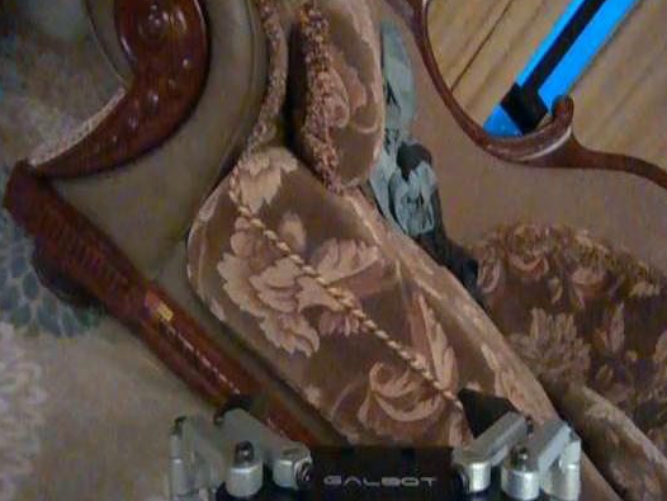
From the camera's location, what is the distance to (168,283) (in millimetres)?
770

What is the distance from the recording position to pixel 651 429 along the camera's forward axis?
128.9cm

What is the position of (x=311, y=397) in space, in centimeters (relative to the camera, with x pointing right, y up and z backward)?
(-3.7, -18.6, -69.3)

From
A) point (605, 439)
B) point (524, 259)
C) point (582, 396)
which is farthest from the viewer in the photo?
point (524, 259)

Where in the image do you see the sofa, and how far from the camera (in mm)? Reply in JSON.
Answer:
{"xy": [316, 297], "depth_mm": 660}

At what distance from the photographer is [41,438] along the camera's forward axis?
656mm

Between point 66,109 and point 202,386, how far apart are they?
2.506ft

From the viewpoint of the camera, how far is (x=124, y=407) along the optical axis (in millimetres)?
782

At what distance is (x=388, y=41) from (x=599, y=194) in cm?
89.9

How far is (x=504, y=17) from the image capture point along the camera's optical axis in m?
1.833

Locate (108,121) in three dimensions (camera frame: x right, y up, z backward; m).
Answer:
(-0.364, 0.157, -0.678)

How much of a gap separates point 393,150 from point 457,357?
607 mm

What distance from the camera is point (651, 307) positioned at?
1.297 metres

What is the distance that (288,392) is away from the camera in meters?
0.802

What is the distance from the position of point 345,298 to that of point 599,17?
1.911 meters

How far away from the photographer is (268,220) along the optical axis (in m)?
0.648

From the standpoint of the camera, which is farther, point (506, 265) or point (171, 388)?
point (506, 265)

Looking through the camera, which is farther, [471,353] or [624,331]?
[624,331]
